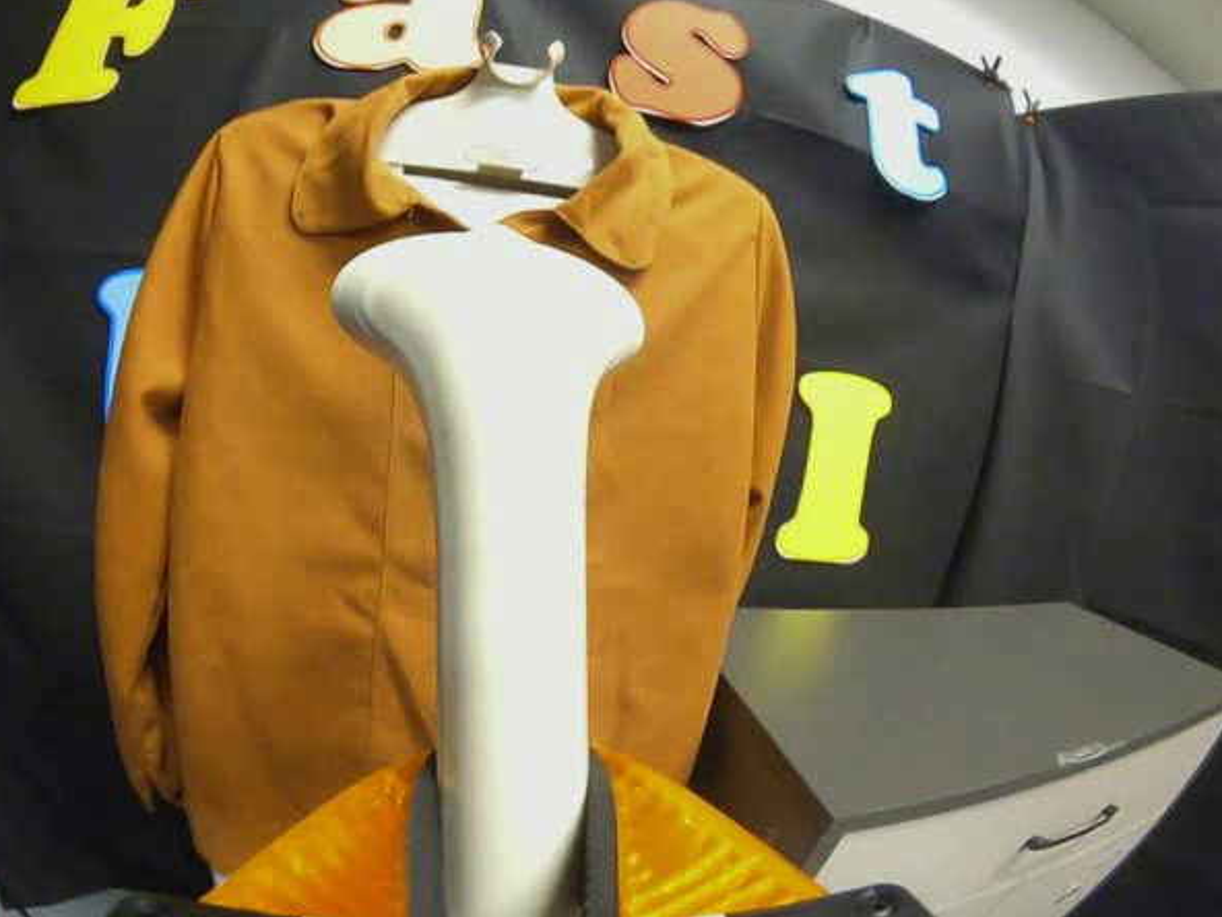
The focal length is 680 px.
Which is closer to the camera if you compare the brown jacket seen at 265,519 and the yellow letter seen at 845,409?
The brown jacket.

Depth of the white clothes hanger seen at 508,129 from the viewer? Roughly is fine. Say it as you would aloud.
Three hundred ninety-two millimetres.

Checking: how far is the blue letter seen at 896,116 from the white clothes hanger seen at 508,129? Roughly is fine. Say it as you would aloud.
Eight hundred forty-one millimetres.

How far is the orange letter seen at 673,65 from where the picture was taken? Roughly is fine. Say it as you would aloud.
Seven hundred sixty-eight millimetres.

